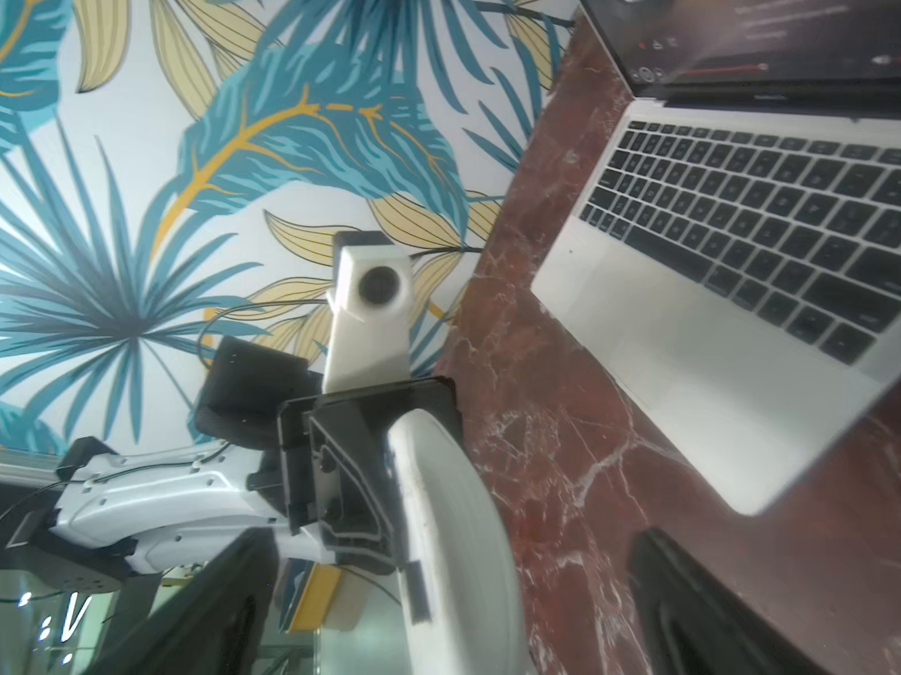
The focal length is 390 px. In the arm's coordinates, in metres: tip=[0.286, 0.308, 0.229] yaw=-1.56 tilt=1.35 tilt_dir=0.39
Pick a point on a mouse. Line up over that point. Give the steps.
Mouse: pixel (451, 524)
Where the gripper would land: (844, 602)
Gap right in the picture ≈ -0.018 m
Gap up in the picture ≈ 0.009 m
Picture right, in the arm's axes = (cos(yaw), sin(yaw)) = (cos(-1.56), sin(-1.56)) = (0.011, -1.000)
Picture up, in the arm's axes = (-sin(yaw), cos(yaw)) = (1.000, 0.011)
Move = gap right * picture right + gap up * picture up = -0.018 * (0.011, -1.000) + 0.009 * (1.000, 0.011) = (0.009, 0.018) m
New position = tip + move = (0.286, 0.308) + (0.009, 0.018) = (0.295, 0.326) m
Length of the move = sqrt(0.009^2 + 0.018^2) = 0.02012 m
Lined up already (within 0.02 m)? 0.02012 >= 0.02, so no
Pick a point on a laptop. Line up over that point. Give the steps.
Laptop: pixel (771, 256)
Where the gripper would land: (844, 602)
Gap right in the picture ≈ 0.054 m (as if seen from straight overhead; perspective puts the point's pixel left of the landing spot)
Gap up in the picture ≈ 0.166 m
Picture right, in the arm's axes = (cos(yaw), sin(yaw)) = (cos(-1.56), sin(-1.56)) = (0.011, -1.000)
Picture up, in the arm's axes = (-sin(yaw), cos(yaw)) = (1.000, 0.011)
Move = gap right * picture right + gap up * picture up = 0.054 * (0.011, -1.000) + 0.166 * (1.000, 0.011) = (0.167, -0.052) m
New position = tip + move = (0.286, 0.308) + (0.167, -0.052) = (0.453, 0.256) m
Length of the move = sqrt(0.167^2 + (-0.052)^2) = 0.175 m
Lined up already (within 0.02 m)? 0.175 >= 0.02, so no
